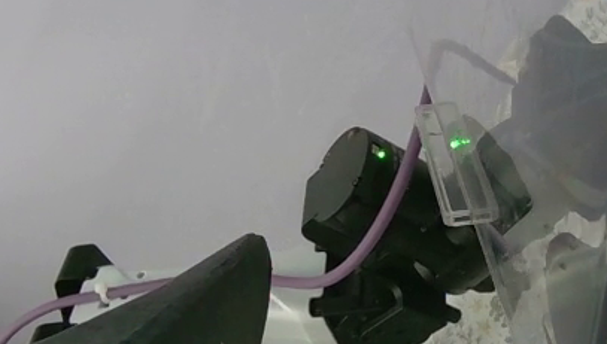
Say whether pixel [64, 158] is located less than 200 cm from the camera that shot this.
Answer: Yes
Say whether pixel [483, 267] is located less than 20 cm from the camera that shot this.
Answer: No
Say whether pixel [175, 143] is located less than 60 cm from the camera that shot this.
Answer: No
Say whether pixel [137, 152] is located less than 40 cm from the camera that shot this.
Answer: No
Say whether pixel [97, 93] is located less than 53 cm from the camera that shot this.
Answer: No
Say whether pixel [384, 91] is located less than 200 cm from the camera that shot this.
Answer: Yes
